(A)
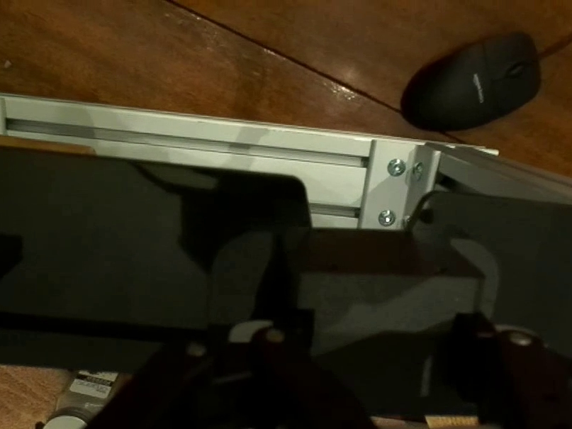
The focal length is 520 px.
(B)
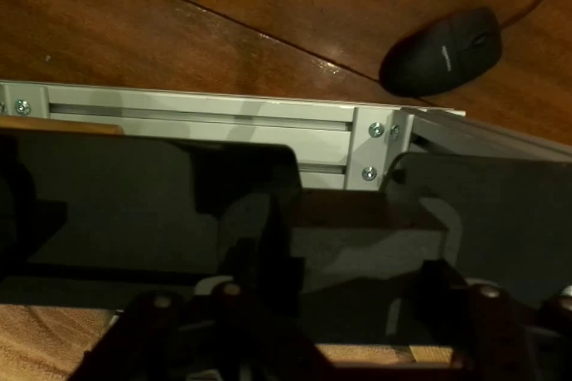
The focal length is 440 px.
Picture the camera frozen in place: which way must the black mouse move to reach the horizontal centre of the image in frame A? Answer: left
